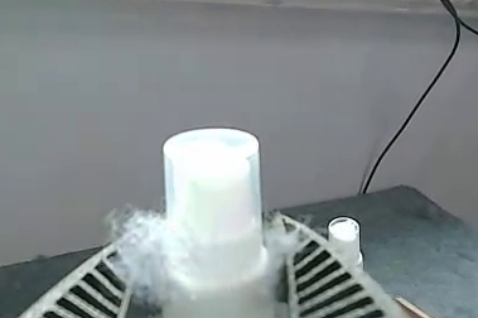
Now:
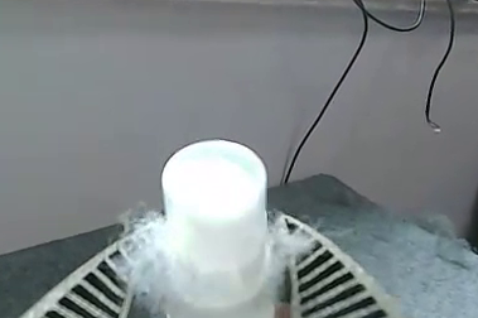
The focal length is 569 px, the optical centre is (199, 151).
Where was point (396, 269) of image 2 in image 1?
out of view
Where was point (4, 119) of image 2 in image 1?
[93, 119]
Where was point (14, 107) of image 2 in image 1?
[102, 109]
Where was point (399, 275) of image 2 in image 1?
out of view
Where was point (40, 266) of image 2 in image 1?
hidden
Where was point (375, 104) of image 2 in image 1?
[463, 115]
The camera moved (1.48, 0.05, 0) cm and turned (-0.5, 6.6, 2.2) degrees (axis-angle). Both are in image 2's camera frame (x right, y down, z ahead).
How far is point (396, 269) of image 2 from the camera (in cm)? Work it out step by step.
Match in image 1: out of view, so can't triangulate
Estimated depth ≈ 60.2 cm
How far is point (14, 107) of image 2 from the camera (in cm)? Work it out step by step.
Match in image 1: (102, 109)
Lens distortion: small
With the camera's turn undone = (102, 109) rotated by (0.5, -6.6, -2.2) degrees = (31, 108)
Disparity in x = 31 − 14 = 17 px
Pixels from centre = 31 − 199 = -168 px
Depth = (focal length × move right − pixels from centre × move ahead) ÷ disparity = (569 × 1.48 − (-168) × 0) ÷ 17 = (842.12 − 0) ÷ 17 = 842.12 ÷ 17 = 49.5 cm
